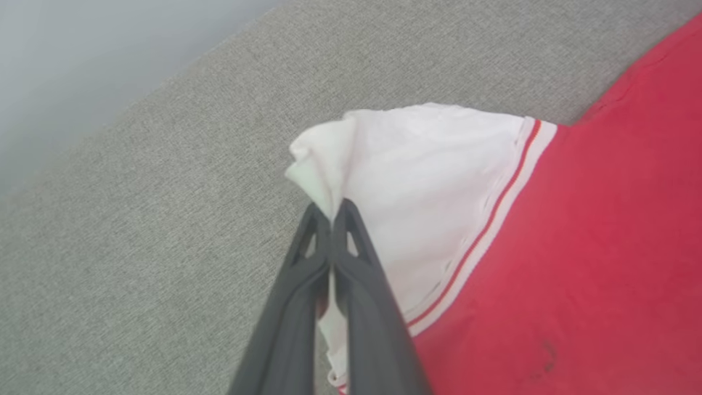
Query: Report the depth value at the surface at x=686, y=290. Say it as you would aloud.
Result: Eighteen centimetres
Query: How far away does the surface at x=35, y=368 sit from the point where this was shot? Say it as you would aloud.
Result: Twenty centimetres
Query: The surface at x=83, y=234 and the surface at x=226, y=254: distance? Say it as you would aloud.
Result: Ten centimetres
Query: How far is the surface at x=488, y=357 located from the surface at x=464, y=304? Say it as you would aloud.
Result: Three centimetres
